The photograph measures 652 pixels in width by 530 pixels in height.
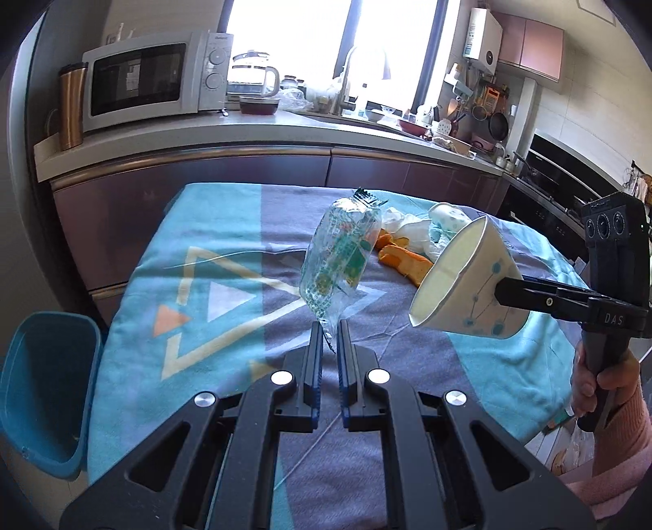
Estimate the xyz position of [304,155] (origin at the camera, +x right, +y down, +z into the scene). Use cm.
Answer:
(-5.9, -27.3, 59.2)

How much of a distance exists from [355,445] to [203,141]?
0.558 m

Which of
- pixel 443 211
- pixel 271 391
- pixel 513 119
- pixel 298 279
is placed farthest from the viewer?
pixel 513 119

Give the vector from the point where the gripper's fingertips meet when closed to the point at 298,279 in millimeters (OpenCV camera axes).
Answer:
(-28, -20, 111)

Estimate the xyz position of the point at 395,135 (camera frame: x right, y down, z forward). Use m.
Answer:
(0.250, -0.477, 0.823)

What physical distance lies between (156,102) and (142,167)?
0.229 metres

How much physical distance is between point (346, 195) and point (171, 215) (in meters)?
0.282

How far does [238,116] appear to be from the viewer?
565 millimetres

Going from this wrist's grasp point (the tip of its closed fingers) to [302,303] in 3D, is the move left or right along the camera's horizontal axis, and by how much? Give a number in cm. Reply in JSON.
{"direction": "left", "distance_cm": 2.1}

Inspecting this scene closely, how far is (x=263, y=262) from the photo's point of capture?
0.245 meters

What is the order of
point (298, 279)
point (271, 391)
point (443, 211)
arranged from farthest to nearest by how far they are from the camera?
point (443, 211)
point (298, 279)
point (271, 391)

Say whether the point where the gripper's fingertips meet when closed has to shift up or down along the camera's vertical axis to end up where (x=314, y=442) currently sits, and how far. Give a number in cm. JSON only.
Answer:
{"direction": "down", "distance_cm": 7.6}

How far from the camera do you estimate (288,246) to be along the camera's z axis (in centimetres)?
27.1

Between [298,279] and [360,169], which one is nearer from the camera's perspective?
[298,279]

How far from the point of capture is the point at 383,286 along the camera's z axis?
257 mm

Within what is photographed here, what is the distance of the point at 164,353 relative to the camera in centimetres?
14.6

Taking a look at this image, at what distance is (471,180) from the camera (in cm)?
114.6

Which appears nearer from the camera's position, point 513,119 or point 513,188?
point 513,188

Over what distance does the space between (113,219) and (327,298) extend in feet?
1.880

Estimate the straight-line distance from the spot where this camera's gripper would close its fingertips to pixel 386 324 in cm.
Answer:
10.5

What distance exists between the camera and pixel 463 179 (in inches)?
42.83

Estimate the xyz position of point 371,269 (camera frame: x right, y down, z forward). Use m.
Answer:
(0.048, 0.006, 0.277)

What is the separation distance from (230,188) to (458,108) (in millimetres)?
1770

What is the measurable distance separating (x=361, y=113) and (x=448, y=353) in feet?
4.351

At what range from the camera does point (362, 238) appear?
0.353ft

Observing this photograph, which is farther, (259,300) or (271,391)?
(259,300)

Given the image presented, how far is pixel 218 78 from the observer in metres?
0.500
